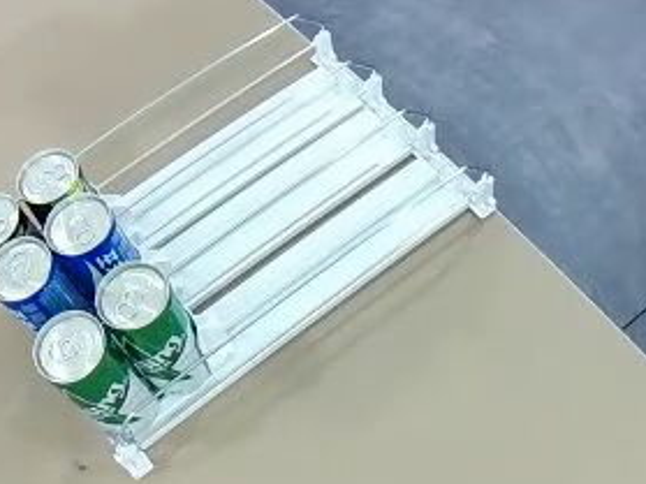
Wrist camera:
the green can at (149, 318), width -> ~5.1 cm
